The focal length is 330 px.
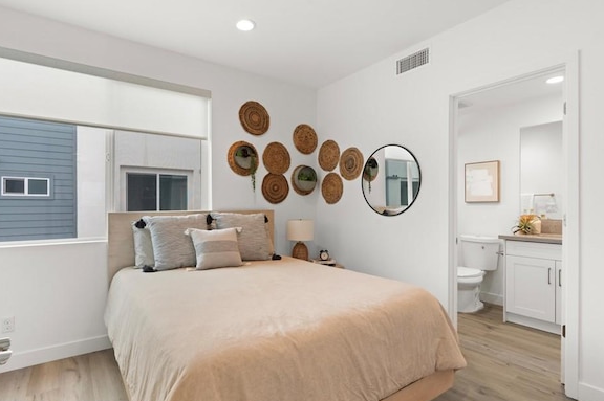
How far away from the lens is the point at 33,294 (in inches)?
99.1

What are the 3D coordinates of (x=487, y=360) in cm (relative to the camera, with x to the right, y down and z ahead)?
(145, 126, 258)

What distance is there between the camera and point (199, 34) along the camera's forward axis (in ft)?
9.38

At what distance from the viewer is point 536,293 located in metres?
3.30

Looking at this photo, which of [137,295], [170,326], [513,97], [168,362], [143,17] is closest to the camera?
[168,362]

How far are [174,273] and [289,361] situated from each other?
4.99ft

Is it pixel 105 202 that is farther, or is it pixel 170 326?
pixel 105 202

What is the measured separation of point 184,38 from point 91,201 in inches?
66.0

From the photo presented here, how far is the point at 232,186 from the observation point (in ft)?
11.7

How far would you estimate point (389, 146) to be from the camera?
3.38m

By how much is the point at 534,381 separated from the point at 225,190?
307 cm

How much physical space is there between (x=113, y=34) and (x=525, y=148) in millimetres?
4483

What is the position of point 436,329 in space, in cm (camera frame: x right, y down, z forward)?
(76, 73, 185)

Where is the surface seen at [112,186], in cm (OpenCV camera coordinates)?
(-174, -12, 296)

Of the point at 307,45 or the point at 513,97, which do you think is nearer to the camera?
the point at 307,45

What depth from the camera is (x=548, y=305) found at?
10.5 ft

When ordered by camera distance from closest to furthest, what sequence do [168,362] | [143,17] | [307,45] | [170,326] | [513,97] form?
[168,362] < [170,326] < [143,17] < [307,45] < [513,97]

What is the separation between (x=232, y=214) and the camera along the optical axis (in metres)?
3.24

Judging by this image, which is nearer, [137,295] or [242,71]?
[137,295]

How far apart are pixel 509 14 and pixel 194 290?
2980 mm

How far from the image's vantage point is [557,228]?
3.59 meters

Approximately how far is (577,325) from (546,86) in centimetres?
254

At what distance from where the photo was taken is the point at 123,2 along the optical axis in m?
2.40
